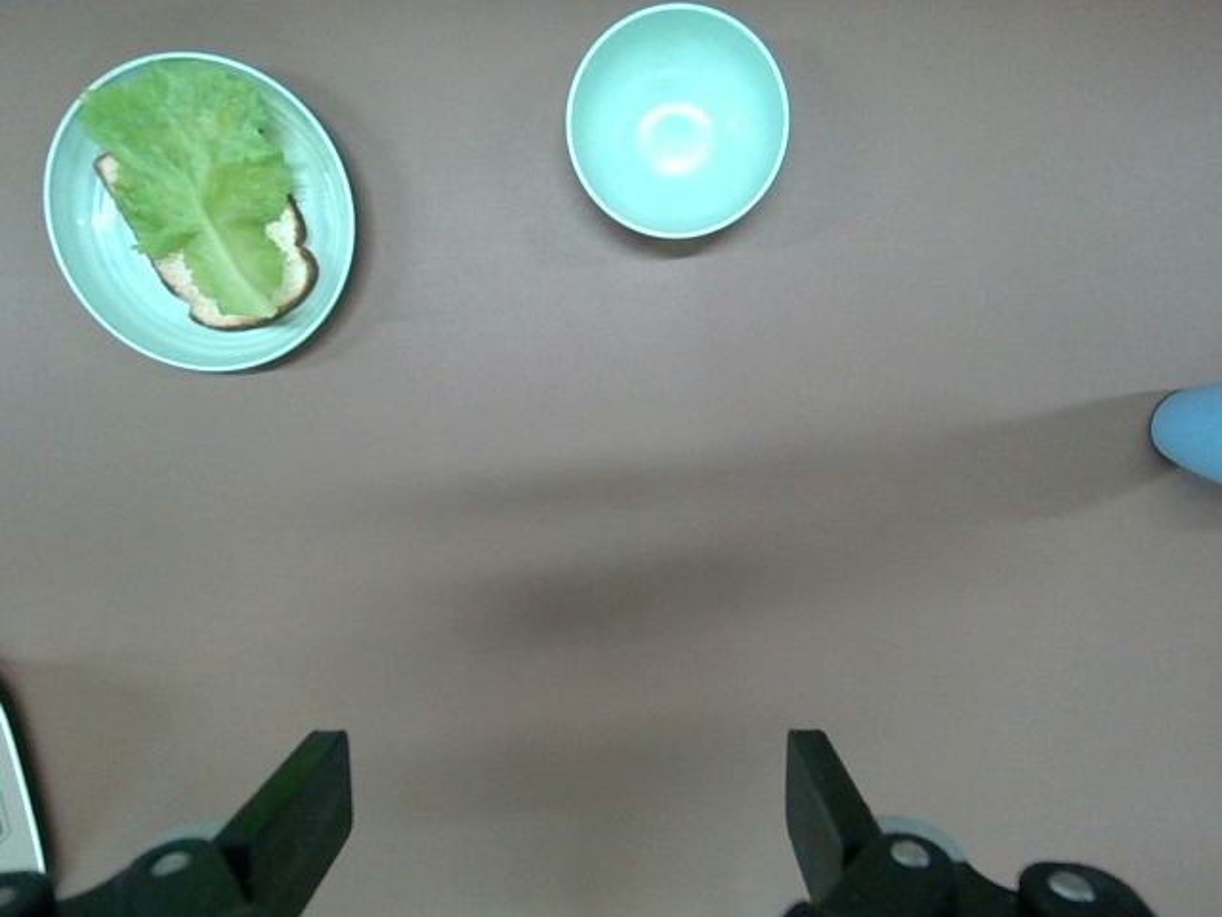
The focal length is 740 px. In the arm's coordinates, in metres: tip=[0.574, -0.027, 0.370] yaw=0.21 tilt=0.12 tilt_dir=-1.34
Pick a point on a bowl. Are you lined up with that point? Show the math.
Bowl: pixel (676, 119)
Spot straight below the gripper: (601, 447)
Error right in the image ≈ 0.055 m
Error up in the image ≈ 0.218 m
Image right, in the arm's axes = (cos(yaw), sin(yaw)) = (cos(0.21), sin(0.21)) = (0.978, 0.208)
Image up, in the arm's axes = (-sin(yaw), cos(yaw)) = (-0.208, 0.978)
Move = error right × image right + error up × image up = 0.055 × (0.978, 0.208) + 0.218 × (-0.208, 0.978) = (0.008, 0.225) m
Target = tip + move = (0.574, -0.027) + (0.008, 0.225) = (0.582, 0.198) m
Distance to move = √(0.008² + 0.225²) = 0.225 m
Lined up (within 0.02 m)? 0.225 ≥ 0.02, so no
